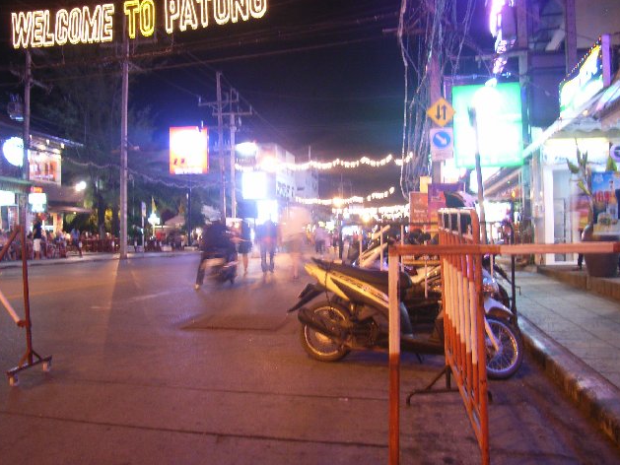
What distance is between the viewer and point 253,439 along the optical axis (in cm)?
416

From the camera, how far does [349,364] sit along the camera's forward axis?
6.45 metres

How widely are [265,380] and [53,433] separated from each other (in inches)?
81.8

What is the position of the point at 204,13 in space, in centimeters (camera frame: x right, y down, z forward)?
(-395, -821, 2116)

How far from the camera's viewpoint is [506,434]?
4.33m

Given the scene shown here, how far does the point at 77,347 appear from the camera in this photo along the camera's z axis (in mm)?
7184

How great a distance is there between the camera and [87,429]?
4.34 meters

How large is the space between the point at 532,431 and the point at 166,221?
52031 mm

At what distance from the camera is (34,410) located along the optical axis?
4.78m

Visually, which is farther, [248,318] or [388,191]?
[388,191]

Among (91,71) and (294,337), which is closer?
(294,337)

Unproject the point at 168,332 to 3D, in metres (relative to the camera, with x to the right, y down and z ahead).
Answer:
(-2.05, 1.44, 8.19)

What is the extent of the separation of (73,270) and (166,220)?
114ft

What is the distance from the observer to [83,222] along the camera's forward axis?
41.5m

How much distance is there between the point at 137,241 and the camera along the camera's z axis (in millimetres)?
44236

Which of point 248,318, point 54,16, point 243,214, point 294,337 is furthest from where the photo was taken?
point 243,214

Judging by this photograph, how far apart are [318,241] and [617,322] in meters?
18.8

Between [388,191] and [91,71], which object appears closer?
[91,71]

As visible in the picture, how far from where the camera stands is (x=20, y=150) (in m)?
30.6

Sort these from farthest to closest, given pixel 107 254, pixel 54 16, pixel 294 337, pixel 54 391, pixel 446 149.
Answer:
pixel 107 254, pixel 54 16, pixel 446 149, pixel 294 337, pixel 54 391

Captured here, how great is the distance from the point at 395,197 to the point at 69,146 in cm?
5091

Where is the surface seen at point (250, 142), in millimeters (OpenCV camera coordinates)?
(-5761, -8782, 55301)

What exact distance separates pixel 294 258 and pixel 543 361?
34.9 ft
